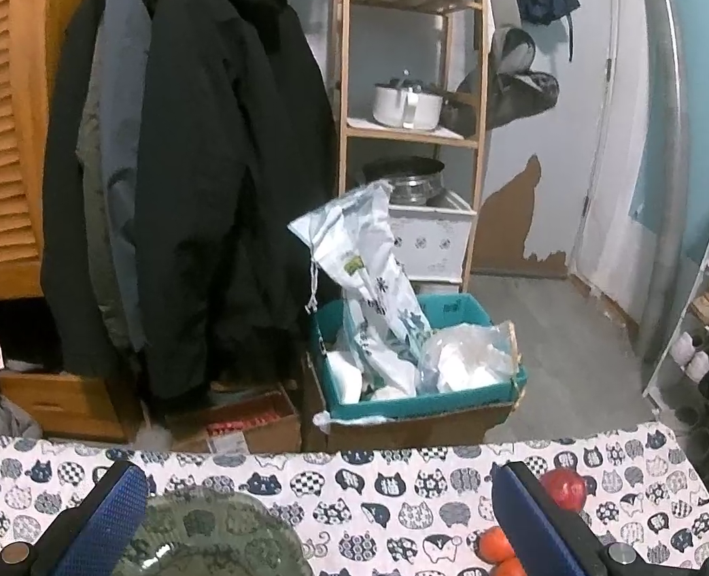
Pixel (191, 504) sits 40.1 centimetres from the camera.
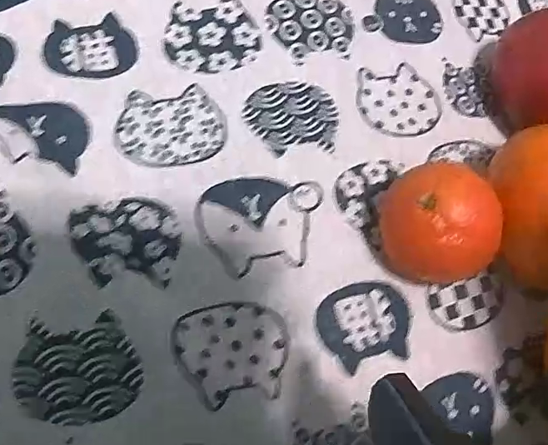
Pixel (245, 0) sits 21.1 centimetres from the camera.
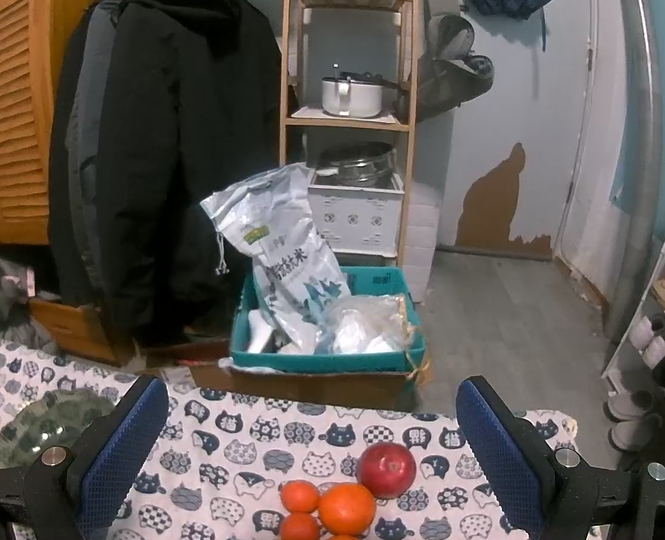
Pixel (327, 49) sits 92.8 centimetres from the camera.
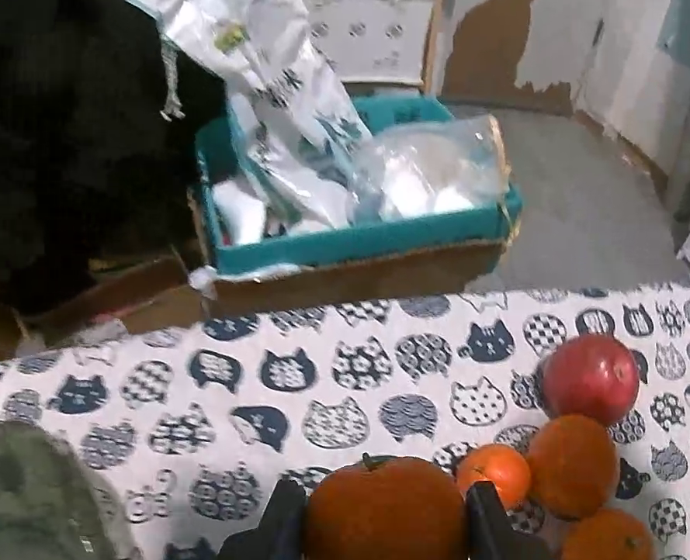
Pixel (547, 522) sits 26.2 centimetres from the camera.
